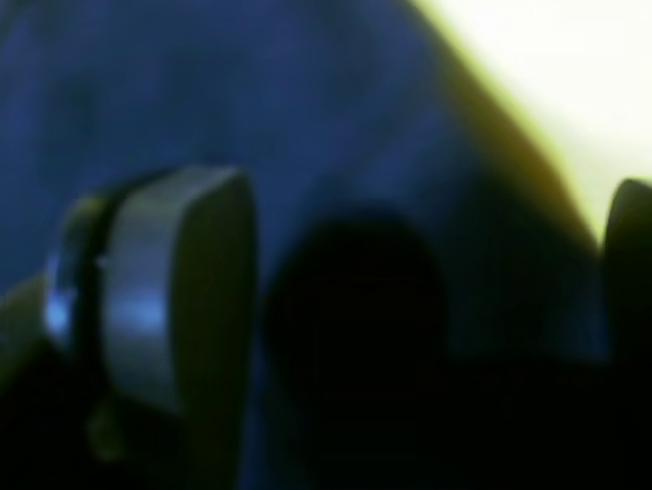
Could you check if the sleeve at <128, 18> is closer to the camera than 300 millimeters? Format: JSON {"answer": true}
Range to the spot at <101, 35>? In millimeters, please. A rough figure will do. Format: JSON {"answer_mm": 163}
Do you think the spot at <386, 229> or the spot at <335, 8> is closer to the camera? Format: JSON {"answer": "spot at <386, 229>"}
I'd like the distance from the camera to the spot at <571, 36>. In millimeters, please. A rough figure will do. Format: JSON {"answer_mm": 124}
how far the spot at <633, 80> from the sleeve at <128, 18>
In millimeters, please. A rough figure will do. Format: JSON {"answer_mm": 93}
